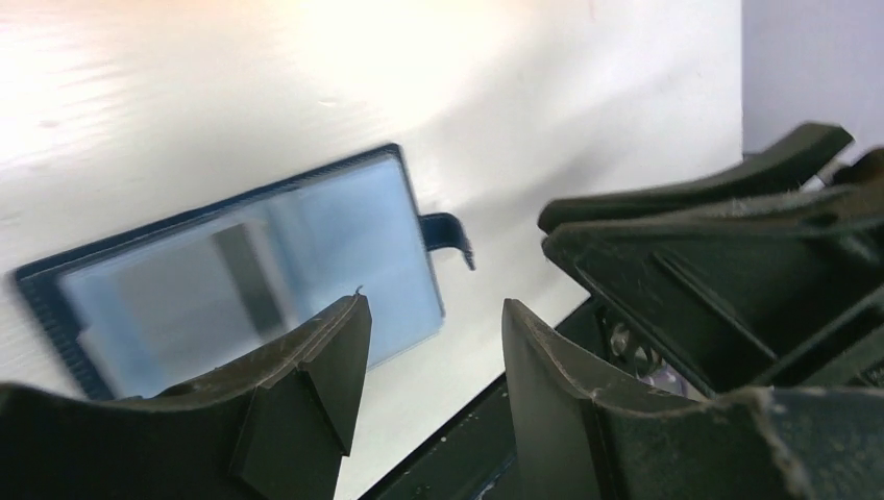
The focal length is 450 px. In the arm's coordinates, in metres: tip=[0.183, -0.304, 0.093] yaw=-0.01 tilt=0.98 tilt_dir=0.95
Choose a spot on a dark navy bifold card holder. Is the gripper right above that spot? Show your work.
Dark navy bifold card holder: at (157, 301)
Going straight down, the gripper lands at: (328, 272)
Error right in the picture ≈ -0.068 m
Error up in the picture ≈ -0.004 m
Picture right, in the arm's axes = (cos(yaw), sin(yaw)) = (cos(-0.01), sin(-0.01)) = (1.000, -0.010)
Picture up, in the arm's axes = (-sin(yaw), cos(yaw)) = (0.010, 1.000)
Move = error right * picture right + error up * picture up = -0.068 * (1.000, -0.010) + (-0.004) * (0.010, 1.000) = (-0.068, -0.003) m
Target = tip + move = (0.183, -0.304) + (-0.068, -0.003) = (0.115, -0.307) m
Distance to move = sqrt((-0.068)^2 + (-0.003)^2) = 0.068 m
Lined up (within 0.02 m)? 0.068 >= 0.02, so no
